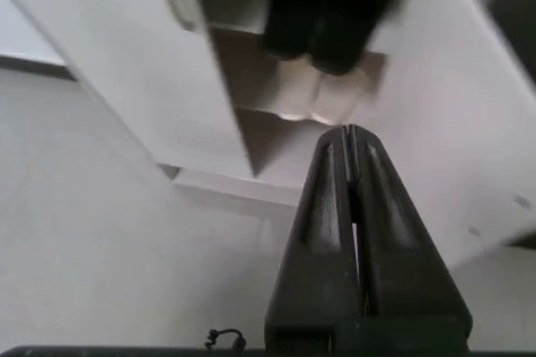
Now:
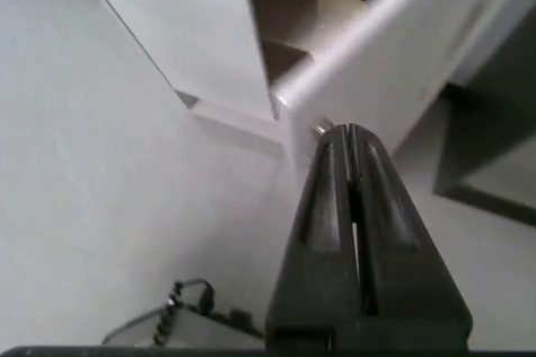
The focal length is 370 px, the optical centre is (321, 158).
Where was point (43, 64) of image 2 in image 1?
[28, 157]
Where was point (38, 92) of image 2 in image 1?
[24, 182]
